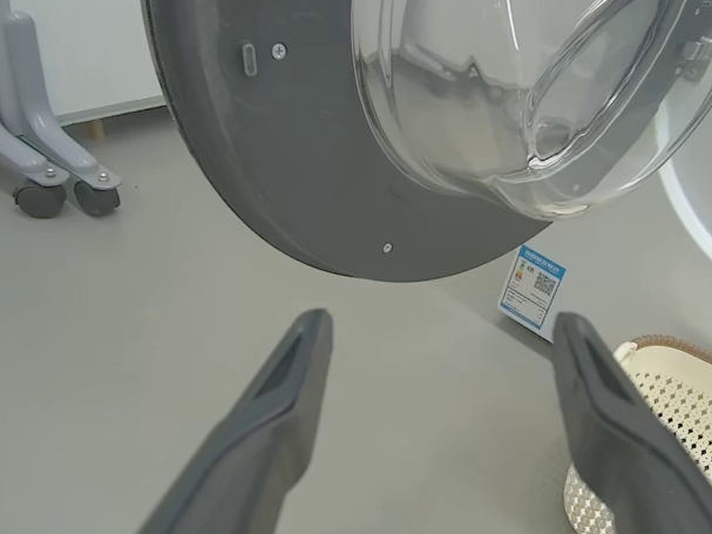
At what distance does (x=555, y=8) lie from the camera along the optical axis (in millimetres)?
280

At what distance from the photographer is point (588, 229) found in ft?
2.15

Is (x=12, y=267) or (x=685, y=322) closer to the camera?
(x=685, y=322)

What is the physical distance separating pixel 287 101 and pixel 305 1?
0.05 m

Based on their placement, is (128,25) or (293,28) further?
(128,25)

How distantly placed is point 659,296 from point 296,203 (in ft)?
1.58

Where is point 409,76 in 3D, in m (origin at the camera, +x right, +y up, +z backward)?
(0.030, 0.104, -0.314)

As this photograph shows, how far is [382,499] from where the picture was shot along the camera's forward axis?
58.5cm

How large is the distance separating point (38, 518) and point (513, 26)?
56.5cm

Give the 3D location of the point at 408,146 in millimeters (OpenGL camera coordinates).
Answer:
(33, 75, -354)

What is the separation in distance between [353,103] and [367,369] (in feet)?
1.50

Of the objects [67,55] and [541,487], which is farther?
[67,55]

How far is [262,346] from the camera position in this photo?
0.74 m

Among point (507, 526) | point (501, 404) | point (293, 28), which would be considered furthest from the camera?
point (501, 404)

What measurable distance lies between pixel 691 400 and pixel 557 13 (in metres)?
0.53

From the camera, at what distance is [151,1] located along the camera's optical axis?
27.2 centimetres

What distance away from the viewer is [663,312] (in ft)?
2.06

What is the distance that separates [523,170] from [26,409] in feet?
1.89

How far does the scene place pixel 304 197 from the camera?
0.35 m

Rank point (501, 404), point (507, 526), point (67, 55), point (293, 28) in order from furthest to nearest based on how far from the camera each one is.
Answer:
point (67, 55)
point (501, 404)
point (507, 526)
point (293, 28)

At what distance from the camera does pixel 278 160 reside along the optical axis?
32.7 cm

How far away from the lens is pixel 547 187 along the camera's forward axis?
13.18 inches

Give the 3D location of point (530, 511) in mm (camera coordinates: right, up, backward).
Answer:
(188, -264, -586)
